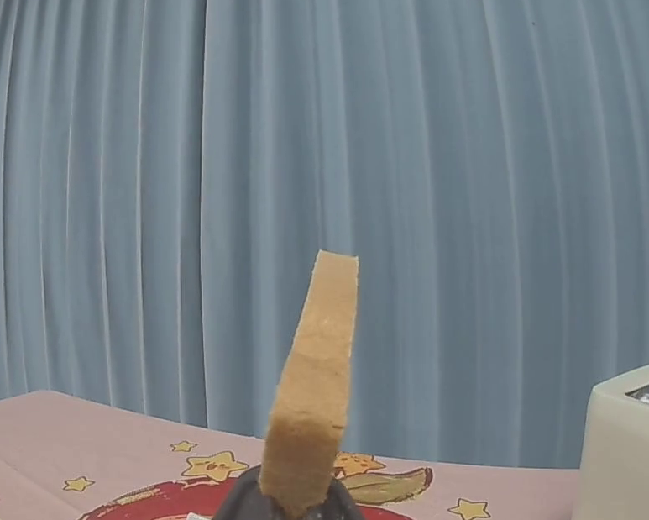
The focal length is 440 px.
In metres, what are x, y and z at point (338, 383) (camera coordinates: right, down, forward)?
(0.003, 0.023, 0.081)

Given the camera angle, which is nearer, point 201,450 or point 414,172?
point 201,450

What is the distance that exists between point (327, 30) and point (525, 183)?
2.059 feet

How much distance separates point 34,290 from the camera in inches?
62.01

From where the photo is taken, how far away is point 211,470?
1.625ft

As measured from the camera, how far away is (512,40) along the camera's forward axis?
90.0cm

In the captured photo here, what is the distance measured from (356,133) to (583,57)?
1.844 ft

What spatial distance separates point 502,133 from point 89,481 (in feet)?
3.25

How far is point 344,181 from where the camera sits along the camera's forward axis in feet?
3.45

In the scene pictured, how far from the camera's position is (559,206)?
88.2 cm

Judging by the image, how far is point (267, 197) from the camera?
1.13 metres

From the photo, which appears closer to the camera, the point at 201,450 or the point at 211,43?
the point at 201,450

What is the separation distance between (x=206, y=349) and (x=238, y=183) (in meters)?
0.47

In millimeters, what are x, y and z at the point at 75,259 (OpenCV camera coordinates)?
(-911, 0, 1457)

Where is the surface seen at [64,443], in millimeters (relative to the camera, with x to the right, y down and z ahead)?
(-373, 270, 542)

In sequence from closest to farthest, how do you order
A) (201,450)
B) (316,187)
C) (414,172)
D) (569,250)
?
(201,450) → (569,250) → (414,172) → (316,187)

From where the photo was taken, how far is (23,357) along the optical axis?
5.351ft

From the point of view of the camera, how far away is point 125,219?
4.398 ft

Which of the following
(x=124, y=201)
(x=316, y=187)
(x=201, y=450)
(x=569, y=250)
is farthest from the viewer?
(x=124, y=201)

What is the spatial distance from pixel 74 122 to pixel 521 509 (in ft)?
5.64

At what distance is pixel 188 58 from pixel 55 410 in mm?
1033

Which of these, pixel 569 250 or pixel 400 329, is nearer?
pixel 569 250

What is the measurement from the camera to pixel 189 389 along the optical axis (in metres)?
1.22
